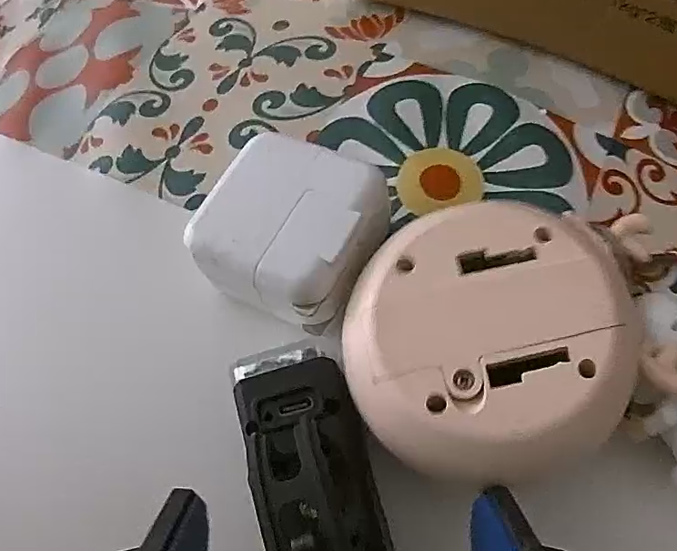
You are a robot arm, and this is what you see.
Is the spot at <550, 32> in excess of 4.2 inches from the lens?
a: No b: Yes
b

Is the spot at <555, 436> in excess of 2.2 inches from the lens?
a: Yes b: No
a

Is the spot at <321, 349> in excess of 3 inches from the lens?
a: Yes b: No
a

Is the spot at <433, 25> in excess of 10 inches from the lens?
a: Yes b: No
b

Is the spot at <469, 199> in excess of 20 inches from the lens?
a: Yes b: No
b

